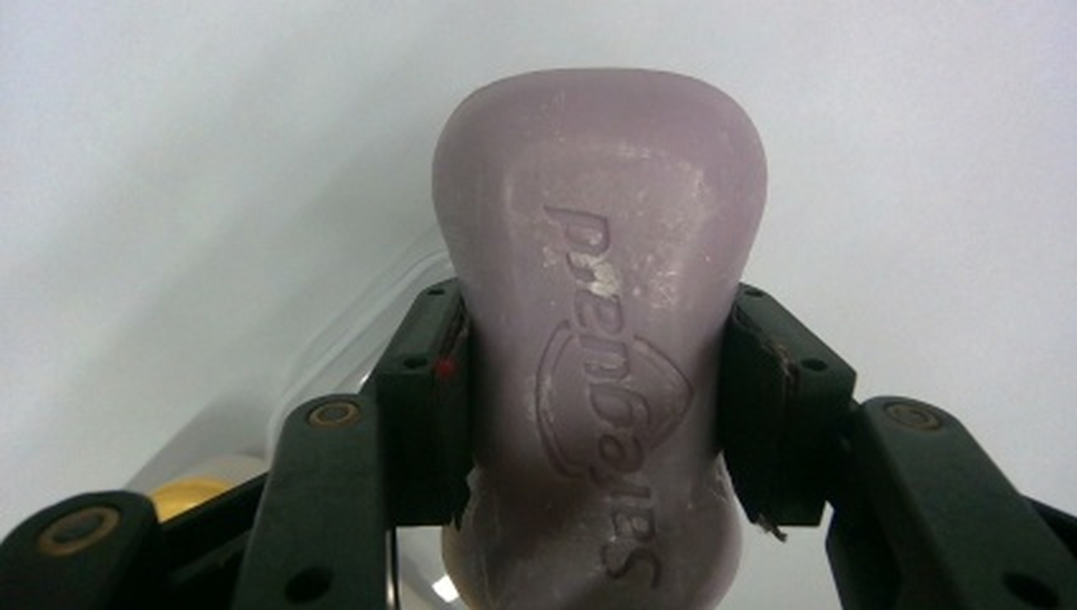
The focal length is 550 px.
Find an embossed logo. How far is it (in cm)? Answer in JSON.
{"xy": [615, 390], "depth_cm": 7.9}
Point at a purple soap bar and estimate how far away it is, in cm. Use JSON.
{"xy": [600, 166], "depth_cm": 7.5}
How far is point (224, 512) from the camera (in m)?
0.068
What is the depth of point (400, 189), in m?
0.170
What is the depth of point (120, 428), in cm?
17.8
